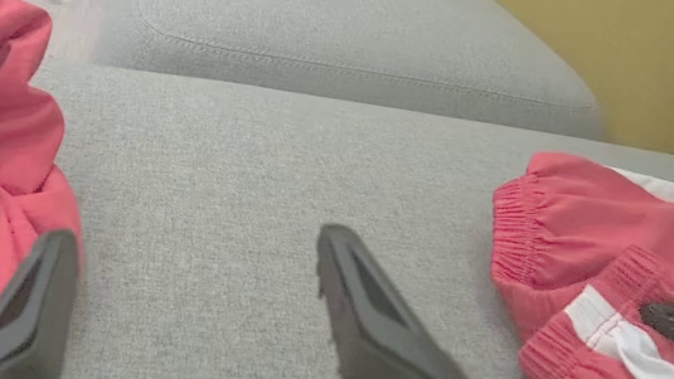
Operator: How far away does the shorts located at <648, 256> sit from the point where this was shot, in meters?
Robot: 0.275 meters from the camera.
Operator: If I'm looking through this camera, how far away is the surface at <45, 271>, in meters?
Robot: Close to 0.084 meters.
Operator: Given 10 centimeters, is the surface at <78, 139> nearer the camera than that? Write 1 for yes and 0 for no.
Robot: 0
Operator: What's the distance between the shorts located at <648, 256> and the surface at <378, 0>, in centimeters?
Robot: Straight line: 52.1 centimeters.
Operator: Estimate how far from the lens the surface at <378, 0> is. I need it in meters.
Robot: I'd say 0.731 meters.
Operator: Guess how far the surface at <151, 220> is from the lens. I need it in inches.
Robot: Roughly 10.5 inches from the viewpoint.
